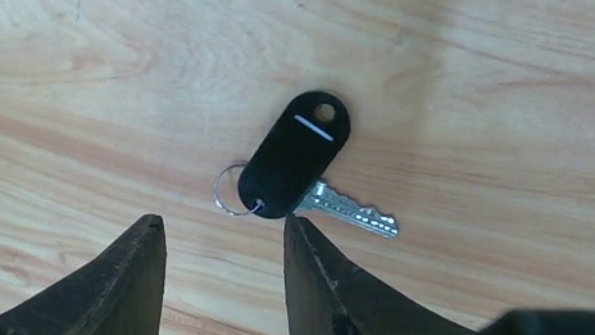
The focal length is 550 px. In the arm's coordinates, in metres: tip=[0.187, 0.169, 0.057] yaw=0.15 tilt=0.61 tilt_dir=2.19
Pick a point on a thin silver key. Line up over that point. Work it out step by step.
Thin silver key: pixel (322, 200)
Where the gripper would land: (245, 173)
Error right in the image ~ 0.025 m
Error up in the image ~ -0.008 m
Image right, in the arm's axes = (cos(yaw), sin(yaw)) = (cos(0.15), sin(0.15)) = (0.989, 0.149)
Image up, in the arm's axes = (-sin(yaw), cos(yaw)) = (-0.149, 0.989)
Move = error right * image right + error up * image up = 0.025 * (0.989, 0.149) + (-0.008) * (-0.149, 0.989) = (0.026, -0.004) m
New position = tip + move = (0.187, 0.169) + (0.026, -0.004) = (0.213, 0.165) m
Distance to move = sqrt(0.026**2 + (-0.004)**2) = 0.026 m
Lined up before moving (within 0.02 m)? 0.026 >= 0.02, so no
